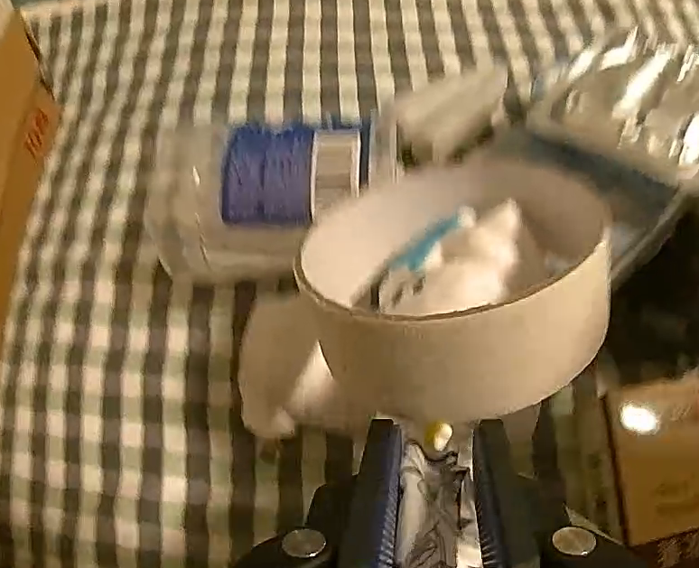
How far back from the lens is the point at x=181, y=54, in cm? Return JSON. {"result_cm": 28.8}
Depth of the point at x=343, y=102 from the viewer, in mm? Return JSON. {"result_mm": 261}
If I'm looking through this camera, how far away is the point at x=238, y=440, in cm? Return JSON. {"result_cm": 19.4}
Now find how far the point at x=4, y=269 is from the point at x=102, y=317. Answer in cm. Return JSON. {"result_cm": 6.2}
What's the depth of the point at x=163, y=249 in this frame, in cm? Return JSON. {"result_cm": 21.4}
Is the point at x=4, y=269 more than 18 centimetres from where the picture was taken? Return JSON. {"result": true}
